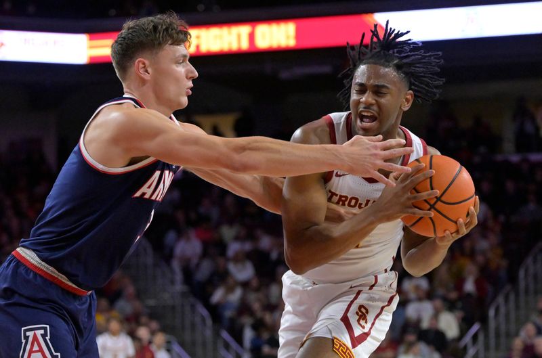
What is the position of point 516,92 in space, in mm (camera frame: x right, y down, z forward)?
(5825, -2057, 18641)

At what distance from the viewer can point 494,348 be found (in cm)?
1213

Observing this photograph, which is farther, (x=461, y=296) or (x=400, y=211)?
(x=461, y=296)

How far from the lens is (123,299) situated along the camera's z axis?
1312 centimetres

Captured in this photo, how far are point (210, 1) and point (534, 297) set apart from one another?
7.93 metres

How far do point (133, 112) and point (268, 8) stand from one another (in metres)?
10.2

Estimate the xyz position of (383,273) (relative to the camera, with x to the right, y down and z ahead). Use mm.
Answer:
(664, 554, 4625)

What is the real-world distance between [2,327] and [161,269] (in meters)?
11.2

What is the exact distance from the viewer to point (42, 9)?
16078 mm

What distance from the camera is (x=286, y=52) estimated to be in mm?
13500

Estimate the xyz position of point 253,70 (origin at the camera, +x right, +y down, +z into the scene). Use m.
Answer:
(-0.32, -2.01, 14.55)

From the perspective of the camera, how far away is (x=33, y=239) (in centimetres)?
356

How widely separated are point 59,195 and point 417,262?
6.82ft

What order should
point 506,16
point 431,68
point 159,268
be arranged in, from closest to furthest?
point 431,68 → point 506,16 → point 159,268

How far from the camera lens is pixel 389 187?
153 inches

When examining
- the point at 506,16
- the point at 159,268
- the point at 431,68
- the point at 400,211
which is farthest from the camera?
the point at 159,268

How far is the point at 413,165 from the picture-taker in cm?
399

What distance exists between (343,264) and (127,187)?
1.51m

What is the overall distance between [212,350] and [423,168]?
9.73 metres

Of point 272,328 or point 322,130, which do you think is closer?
point 322,130

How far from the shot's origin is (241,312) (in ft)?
42.7

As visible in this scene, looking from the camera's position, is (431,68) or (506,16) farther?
(506,16)

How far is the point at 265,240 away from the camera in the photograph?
14406mm
